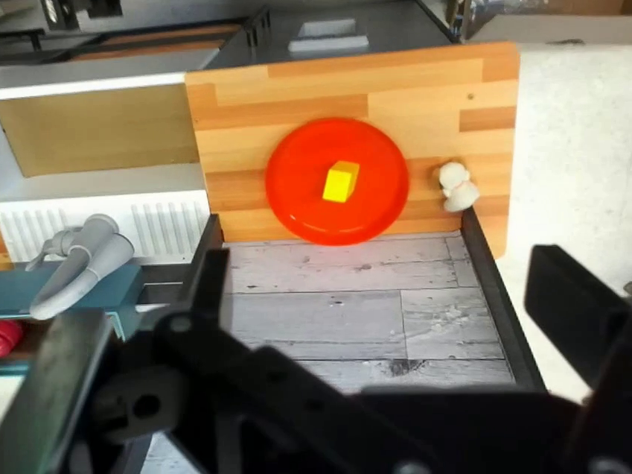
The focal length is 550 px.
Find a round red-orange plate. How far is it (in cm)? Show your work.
Position in the image: (334, 139)
Edge pixels: (266, 181), (408, 181)
Apparent size = 408 - 266 = 142 px
True size: about 18.3 cm
Distance from the camera = focal length * true size / apparent size = 550 * 18.3 / 142 = 70.9 cm
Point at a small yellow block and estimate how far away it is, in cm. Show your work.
Position in the image: (344, 173)
Edge pixels: (335, 201), (345, 161)
Apparent size = sqrt((345 - 335)^2 + (201 - 161)^2) = 41 px
True size: about 5.3 cm
Distance from the camera = focal length * true size / apparent size = 550 * 5.3 / 41 = 71.1 cm
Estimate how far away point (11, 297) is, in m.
0.781
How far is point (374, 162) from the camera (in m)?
0.696
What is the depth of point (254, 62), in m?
0.692
